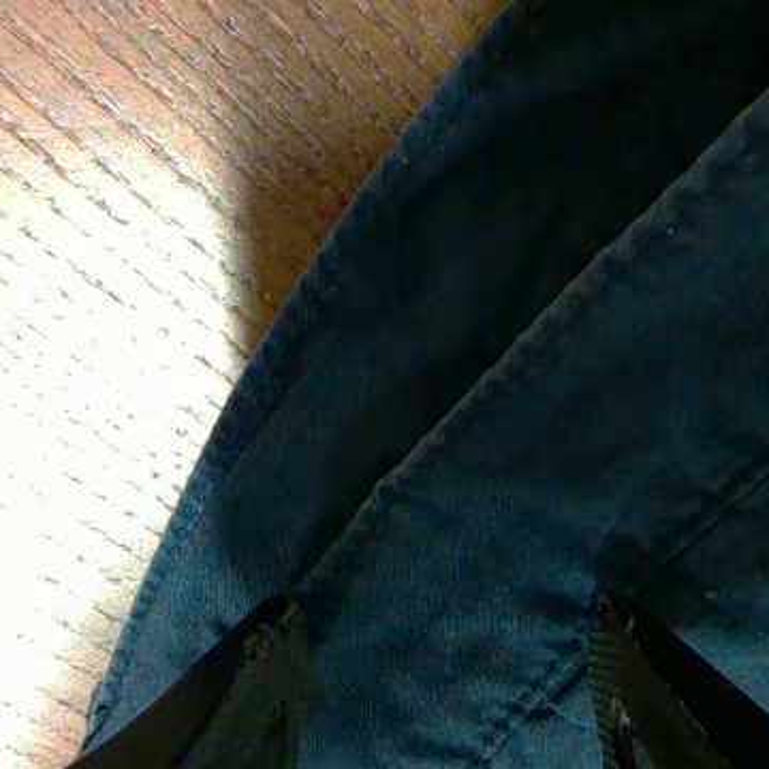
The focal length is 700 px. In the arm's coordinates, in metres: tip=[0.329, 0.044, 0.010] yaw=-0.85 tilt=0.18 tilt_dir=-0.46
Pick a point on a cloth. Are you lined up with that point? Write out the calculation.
Cloth: at (723, 321)
Spot straight below the gripper: (429, 571)
Offset right in the image ~ 0.044 m
Offset up in the image ~ 0.037 m
Image right, in the arm's axes = (cos(yaw), sin(yaw)) = (cos(-0.85), sin(-0.85)) = (0.660, -0.751)
Image up, in the arm's axes = (-sin(yaw), cos(yaw)) = (0.751, 0.660)
Move = offset right * image right + offset up * image up = 0.044 * (0.660, -0.751) + 0.037 * (0.751, 0.660) = (0.057, -0.009) m
New position = tip + move = (0.329, 0.044) + (0.057, -0.009) = (0.386, 0.035) m
Length of the move = sqrt(0.057**2 + (-0.009)**2) = 0.058 m
Lined up (within 0.02 m)? 0.058 >= 0.02, so no
